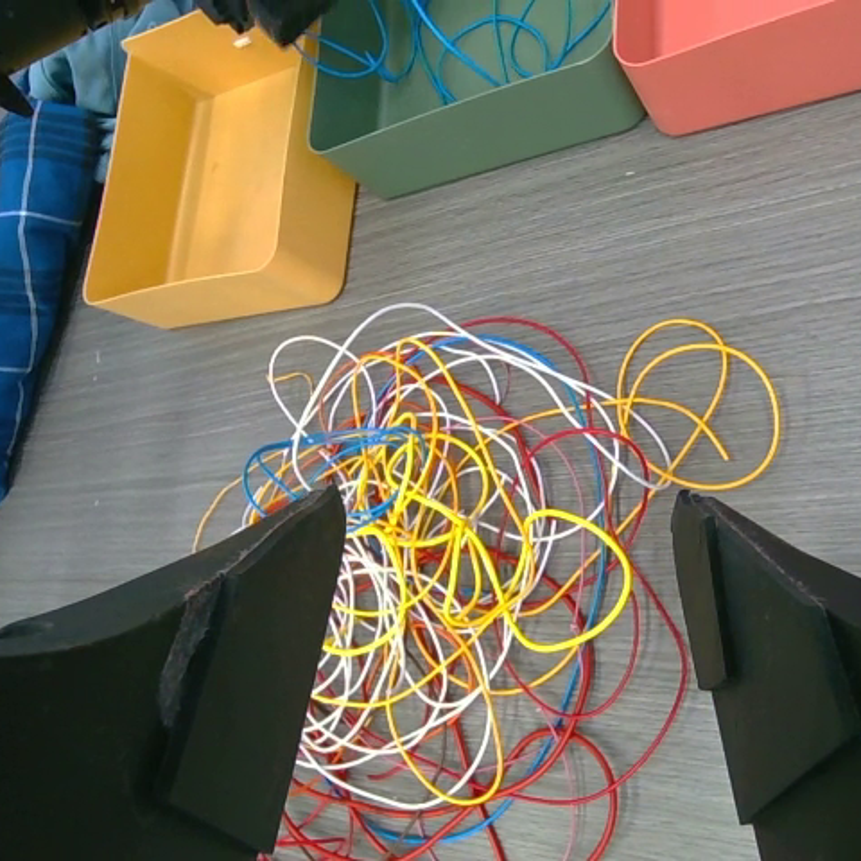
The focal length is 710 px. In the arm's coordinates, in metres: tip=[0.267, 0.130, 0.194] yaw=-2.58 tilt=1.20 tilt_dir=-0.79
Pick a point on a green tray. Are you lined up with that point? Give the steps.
Green tray: at (404, 142)
Where the gripper would land if lowered straight down: (716, 571)
Error right in the picture ≈ -0.135 m
Error up in the picture ≈ 0.223 m
Picture right, in the arm's axes = (cos(yaw), sin(yaw)) = (cos(-2.58), sin(-2.58)) = (-0.846, -0.533)
Picture up, in the arm's axes = (-sin(yaw), cos(yaw)) = (0.533, -0.846)
Move = error right × picture right + error up × picture up = -0.135 × (-0.846, -0.533) + 0.223 × (0.533, -0.846) = (0.233, -0.117) m
Target = tip + move = (0.267, 0.130) + (0.233, -0.117) = (0.500, 0.013) m
Distance to move = √(0.233² + (-0.117)²) = 0.261 m
Lined up (within 0.02 m)? 0.261 ≥ 0.02, so no
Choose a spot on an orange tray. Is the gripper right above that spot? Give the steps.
Orange tray: at (707, 63)
Where the gripper would land if lowered straight down: (716, 571)
Error right in the picture ≈ 0.025 m
Error up in the picture ≈ 0.207 m
Picture right, in the arm's axes = (cos(yaw), sin(yaw)) = (cos(-2.58), sin(-2.58)) = (-0.846, -0.533)
Picture up, in the arm's axes = (-sin(yaw), cos(yaw)) = (0.533, -0.846)
Move = error right × picture right + error up × picture up = 0.025 × (-0.846, -0.533) + 0.207 × (0.533, -0.846) = (0.089, -0.188) m
Target = tip + move = (0.267, 0.130) + (0.089, -0.188) = (0.356, -0.058) m
Distance to move = √(0.089² + (-0.188)²) = 0.208 m
Lined up (within 0.02 m)? 0.208 ≥ 0.02, so no
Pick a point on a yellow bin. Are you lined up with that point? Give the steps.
Yellow bin: at (225, 219)
Where the gripper would land if lowered straight down: (716, 571)
Error right in the picture ≈ -0.331 m
Error up in the picture ≈ 0.258 m
Picture right, in the arm's axes = (cos(yaw), sin(yaw)) = (cos(-2.58), sin(-2.58)) = (-0.846, -0.533)
Picture up, in the arm's axes = (-sin(yaw), cos(yaw)) = (0.533, -0.846)
Move = error right × picture right + error up × picture up = -0.331 × (-0.846, -0.533) + 0.258 × (0.533, -0.846) = (0.418, -0.042) m
Target = tip + move = (0.267, 0.130) + (0.418, -0.042) = (0.685, 0.088) m
Distance to move = √(0.418² + (-0.042)²) = 0.420 m
Lined up (within 0.02 m)? 0.420 ≥ 0.02, so no
